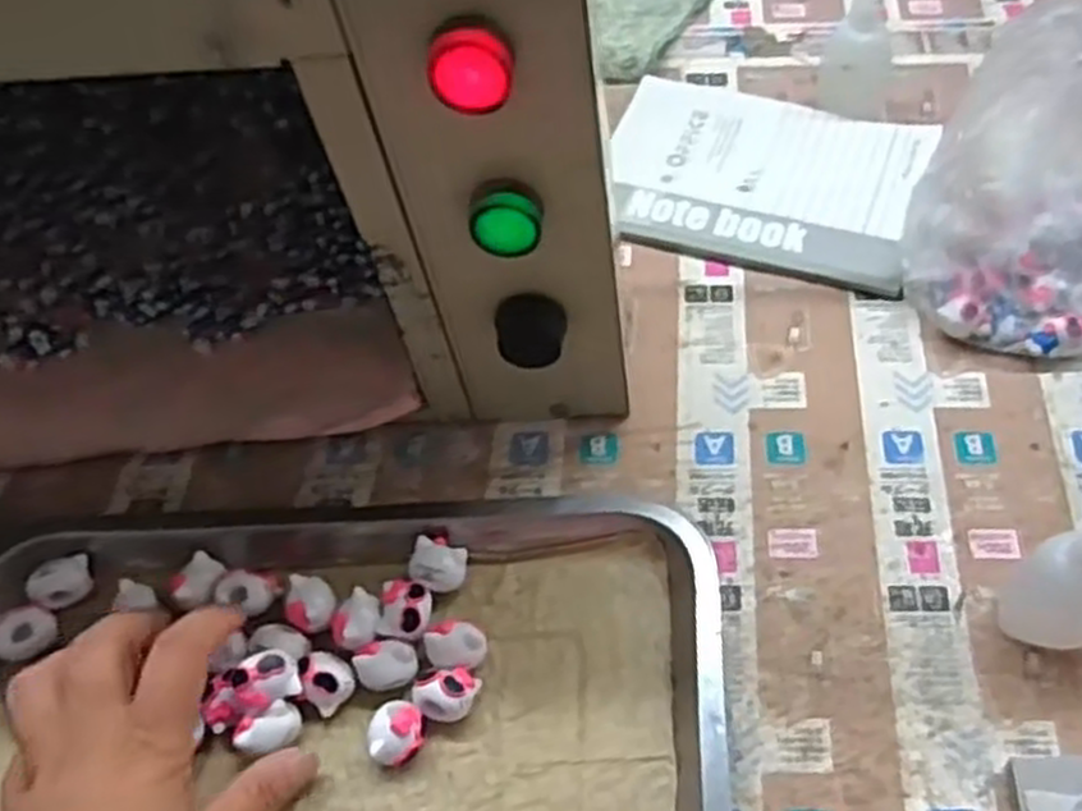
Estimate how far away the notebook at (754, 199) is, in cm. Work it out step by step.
Edge pixels: (609, 146), (907, 212)
Physical size ≈ 18.8 cm
Size in the image = √((907 − 609)² + (212 − 146)²) = 305 px
Focal length ≈ 970 px
Depth = focal length × physical size ÷ size in the image = 970 × 18.8 ÷ 305 = 59.8 cm
